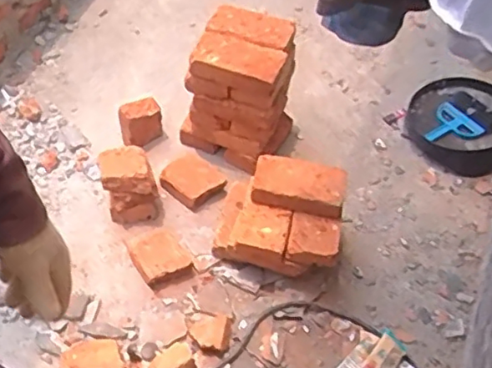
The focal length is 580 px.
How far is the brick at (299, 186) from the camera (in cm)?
125.6
